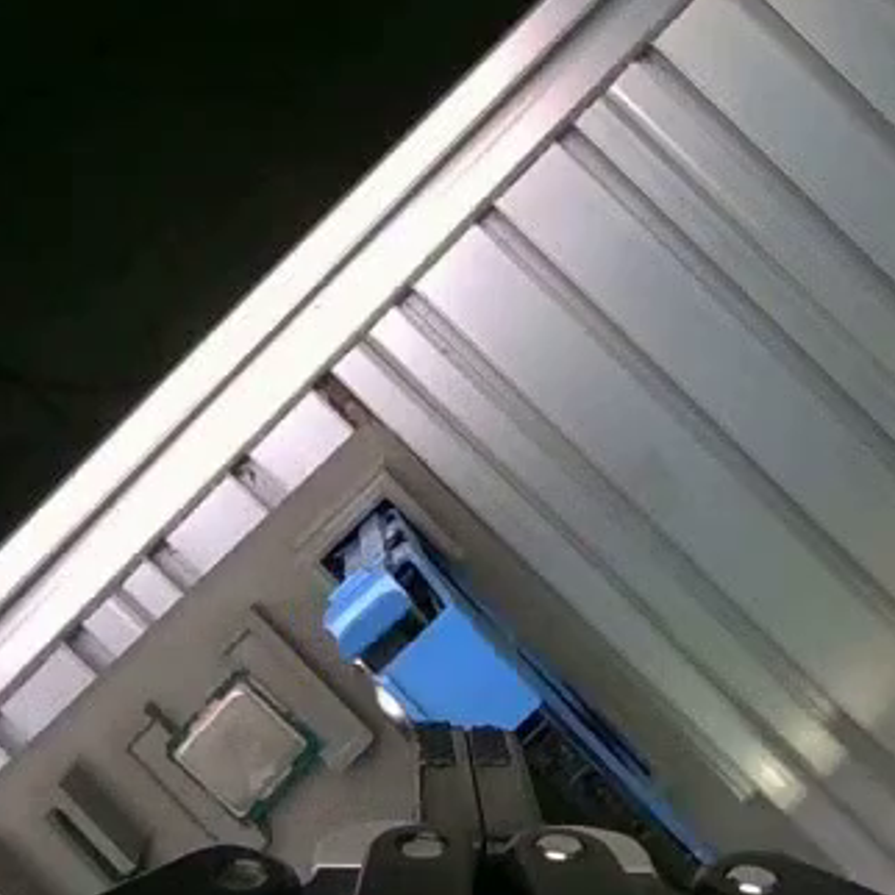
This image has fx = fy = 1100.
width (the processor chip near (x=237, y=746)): 1.4 inches
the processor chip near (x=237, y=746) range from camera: 13.8 inches
